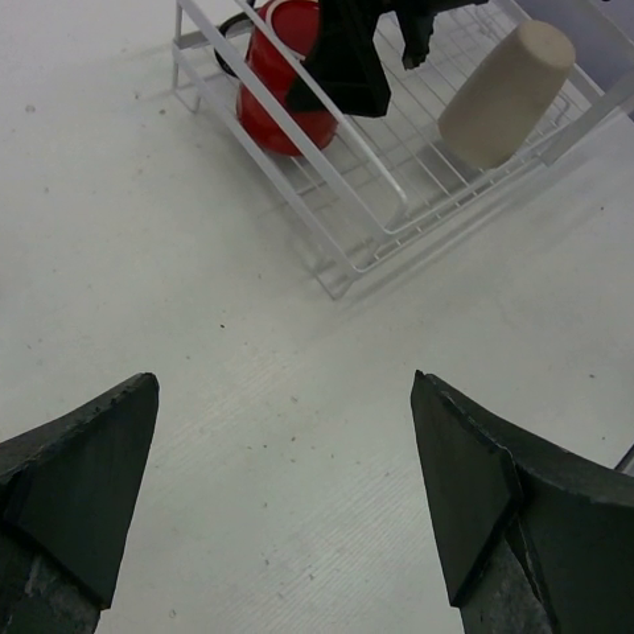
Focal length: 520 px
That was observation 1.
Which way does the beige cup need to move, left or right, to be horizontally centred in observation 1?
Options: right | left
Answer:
left
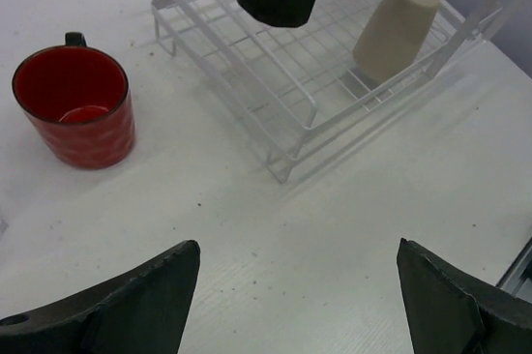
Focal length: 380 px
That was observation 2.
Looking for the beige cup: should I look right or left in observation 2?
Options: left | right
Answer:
right
